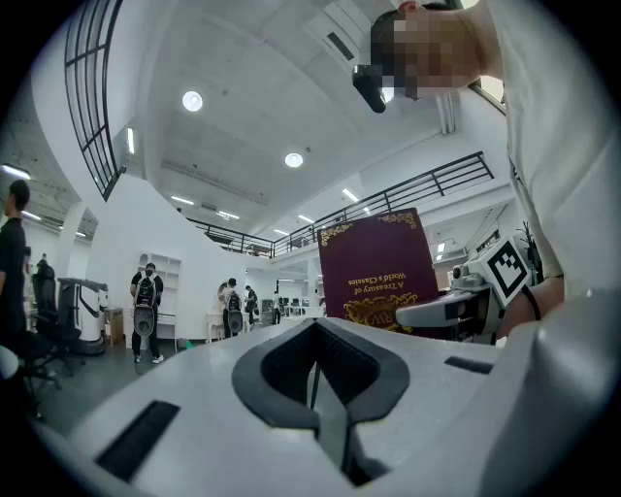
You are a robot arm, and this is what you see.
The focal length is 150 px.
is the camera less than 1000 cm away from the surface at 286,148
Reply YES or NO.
YES
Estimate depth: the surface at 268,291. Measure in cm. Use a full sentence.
From the lens, the surface at 268,291 is about 706.1 cm away.
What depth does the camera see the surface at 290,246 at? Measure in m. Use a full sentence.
From the viewpoint of this photo, the surface at 290,246 is 6.067 m away.
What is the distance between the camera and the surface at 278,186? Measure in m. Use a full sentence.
Along the camera's viewing axis, the surface at 278,186 is 6.322 m out.
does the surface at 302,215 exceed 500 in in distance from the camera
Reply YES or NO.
NO
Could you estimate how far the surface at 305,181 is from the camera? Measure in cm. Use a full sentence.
The surface at 305,181 has a depth from the camera of 586.5 cm.
